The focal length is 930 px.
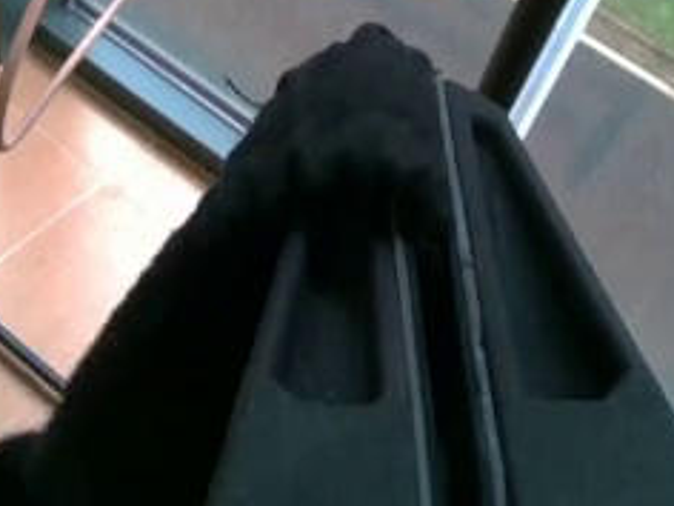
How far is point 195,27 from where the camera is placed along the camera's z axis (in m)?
1.521

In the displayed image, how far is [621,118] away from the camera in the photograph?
111.6 cm

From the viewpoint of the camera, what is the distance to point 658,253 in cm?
120.7

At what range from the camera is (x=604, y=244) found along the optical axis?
49.41 inches

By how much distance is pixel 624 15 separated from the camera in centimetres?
102.6

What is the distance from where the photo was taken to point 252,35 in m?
1.450

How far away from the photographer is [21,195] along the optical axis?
145.3 cm

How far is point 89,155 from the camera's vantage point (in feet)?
4.951
